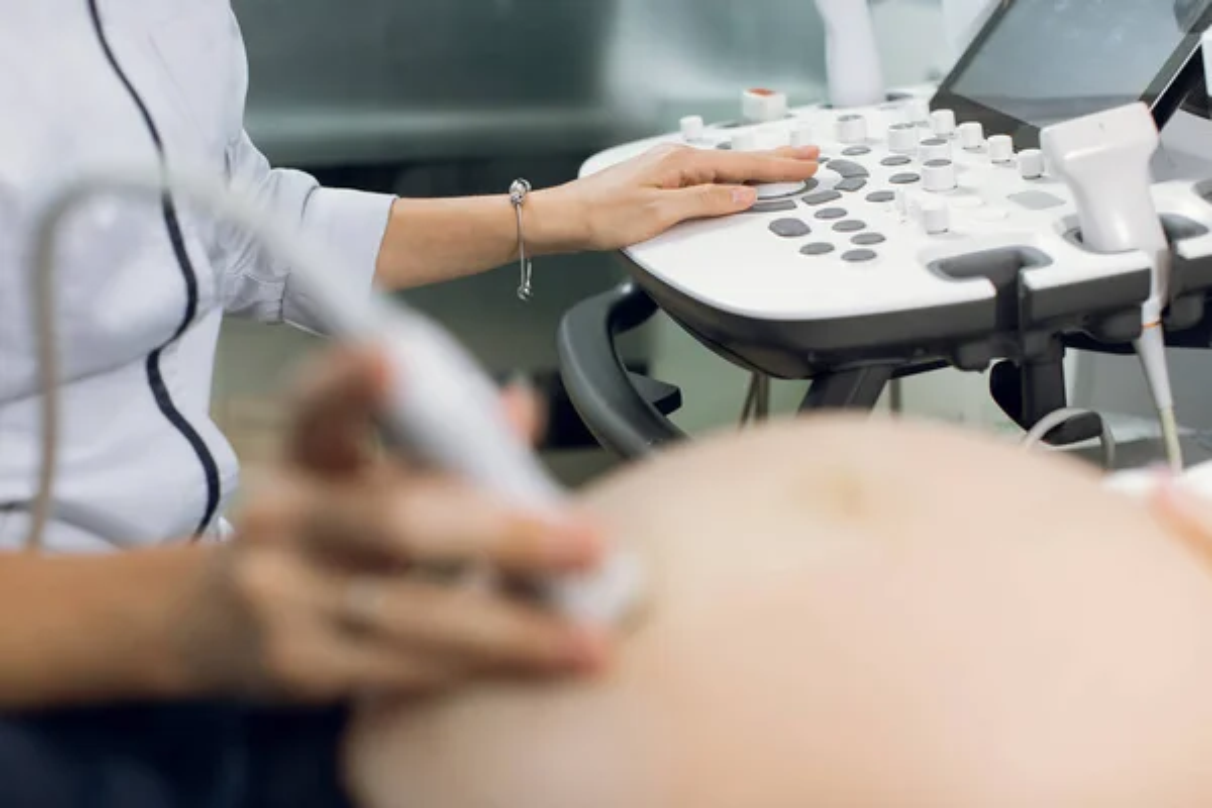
At what distance from the camera does the machine side grip at (x=611, y=374) appear? It's roughly 5.5ft from the lens.
